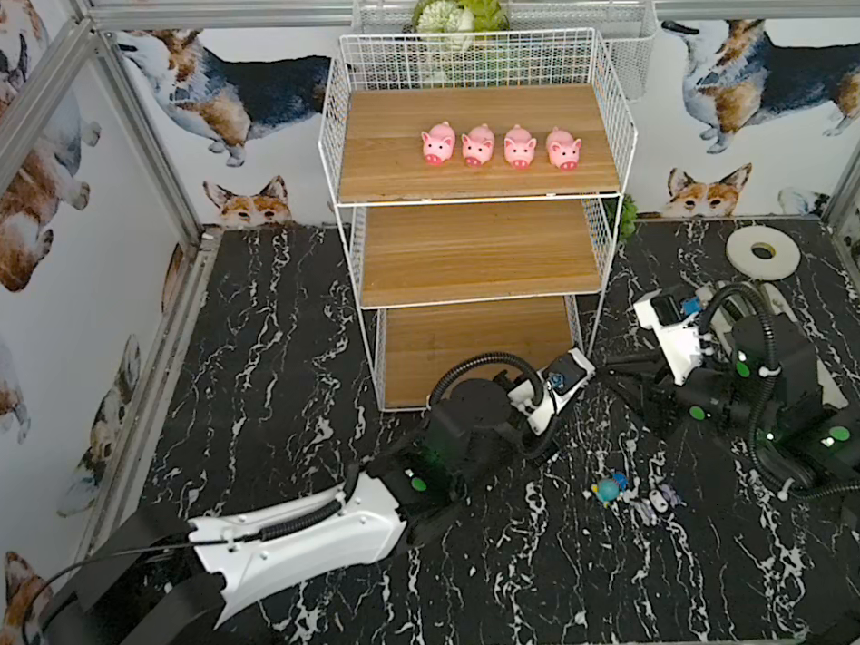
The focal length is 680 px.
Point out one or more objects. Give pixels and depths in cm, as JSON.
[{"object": "black purple kuromi figure", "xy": [661, 500], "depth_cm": 87.9}, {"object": "small potted green plant", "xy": [630, 210], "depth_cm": 105.3}, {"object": "teal small toy figure", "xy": [607, 490], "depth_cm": 89.9}, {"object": "white tape roll", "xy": [756, 249], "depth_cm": 119.9}]
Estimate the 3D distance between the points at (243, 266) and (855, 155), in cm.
107.9
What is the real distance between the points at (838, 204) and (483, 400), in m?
0.925
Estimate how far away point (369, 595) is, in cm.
83.6
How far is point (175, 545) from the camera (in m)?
0.460
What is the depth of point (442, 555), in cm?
86.7
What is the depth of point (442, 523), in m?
0.621
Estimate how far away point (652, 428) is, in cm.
68.1
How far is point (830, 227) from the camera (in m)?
1.270
